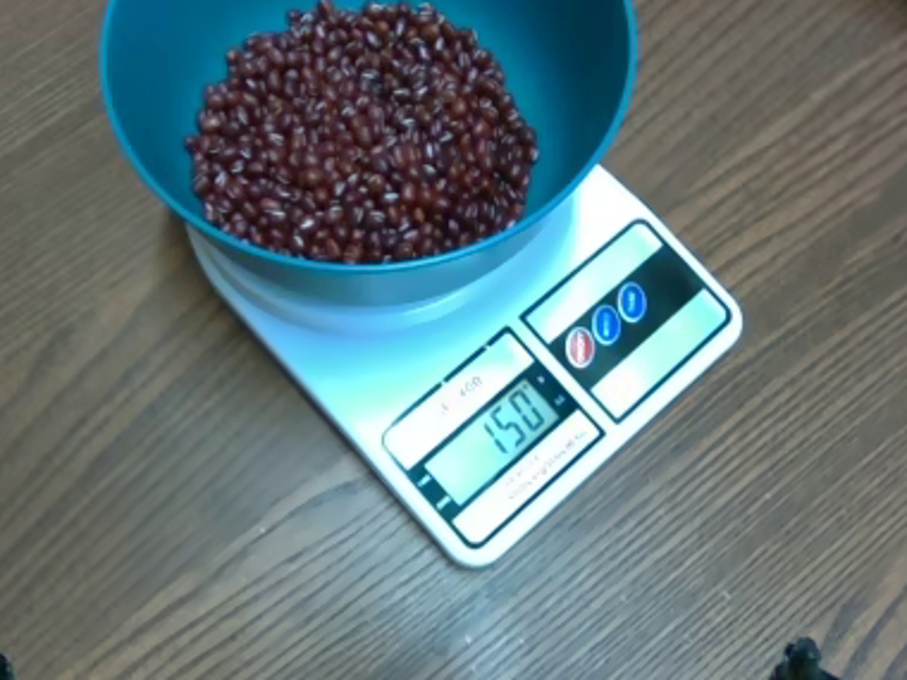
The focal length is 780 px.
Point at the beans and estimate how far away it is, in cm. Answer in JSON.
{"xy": [361, 125], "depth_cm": 28.5}
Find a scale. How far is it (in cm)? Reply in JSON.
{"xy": [554, 373], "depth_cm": 29.6}
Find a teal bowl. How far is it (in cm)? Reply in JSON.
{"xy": [593, 63], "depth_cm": 26.2}
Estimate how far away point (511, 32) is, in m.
0.299
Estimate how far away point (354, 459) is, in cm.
30.6
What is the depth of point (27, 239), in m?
0.337
